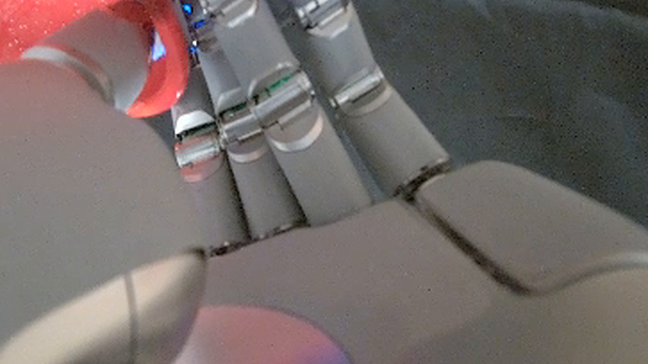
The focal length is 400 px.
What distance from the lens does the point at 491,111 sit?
38.6 cm

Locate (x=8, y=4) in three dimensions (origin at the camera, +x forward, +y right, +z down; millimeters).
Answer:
(128, -124, -64)

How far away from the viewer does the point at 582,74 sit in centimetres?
38.6

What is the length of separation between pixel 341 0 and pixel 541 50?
0.34 metres

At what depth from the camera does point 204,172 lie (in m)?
0.11

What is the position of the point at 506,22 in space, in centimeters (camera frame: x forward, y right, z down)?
(37.4, 14.9, -12.7)

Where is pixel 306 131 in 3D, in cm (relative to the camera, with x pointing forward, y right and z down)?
(9.5, -0.5, -1.1)

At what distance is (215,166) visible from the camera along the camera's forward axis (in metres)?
0.11

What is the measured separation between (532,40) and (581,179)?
11.6 centimetres

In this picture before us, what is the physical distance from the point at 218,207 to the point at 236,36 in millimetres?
42

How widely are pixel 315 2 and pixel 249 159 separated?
0.04 m

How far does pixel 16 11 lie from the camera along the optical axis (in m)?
0.13

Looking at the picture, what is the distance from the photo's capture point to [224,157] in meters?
0.11

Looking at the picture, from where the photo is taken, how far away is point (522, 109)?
388 millimetres

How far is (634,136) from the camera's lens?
39.7 centimetres

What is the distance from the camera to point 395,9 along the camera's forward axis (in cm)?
36.4
